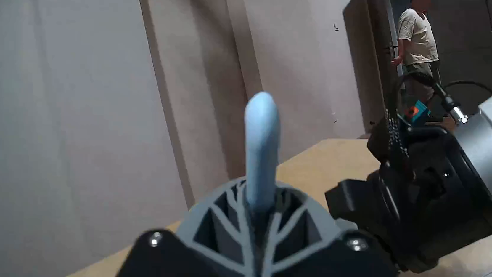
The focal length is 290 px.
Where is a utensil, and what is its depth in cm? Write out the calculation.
Pixel: (262, 145)
Edge pixels: (245, 156), (278, 156)
Size in the image = 278 − 245 = 33 px
True size ≈ 1.0 cm
Distance from the camera = focal length × true size / size in the image = 290 × 1.0 / 33 = 8.8 cm
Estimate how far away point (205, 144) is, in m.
1.914
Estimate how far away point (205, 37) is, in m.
2.009
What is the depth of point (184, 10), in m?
1.914
